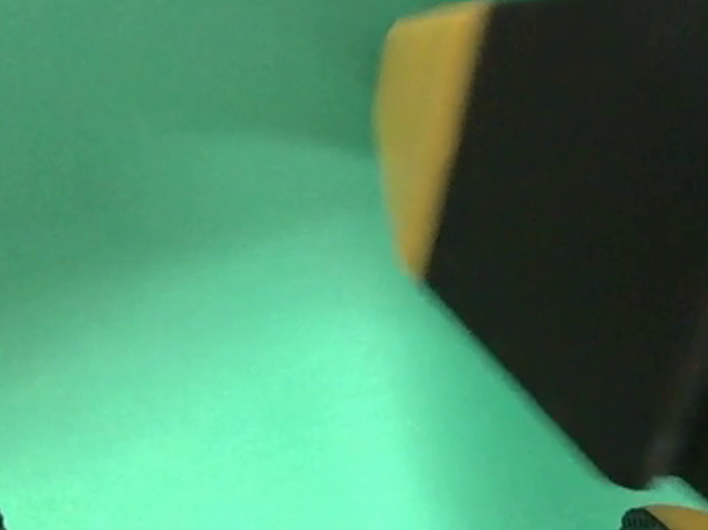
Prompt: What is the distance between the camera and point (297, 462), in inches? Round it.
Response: 6 in.

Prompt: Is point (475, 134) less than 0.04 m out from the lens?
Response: No.

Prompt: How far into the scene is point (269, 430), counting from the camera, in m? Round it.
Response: 0.14 m.

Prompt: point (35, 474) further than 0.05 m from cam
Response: Yes.

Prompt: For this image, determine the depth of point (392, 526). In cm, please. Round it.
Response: 17 cm.

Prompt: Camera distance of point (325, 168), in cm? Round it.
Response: 14 cm.

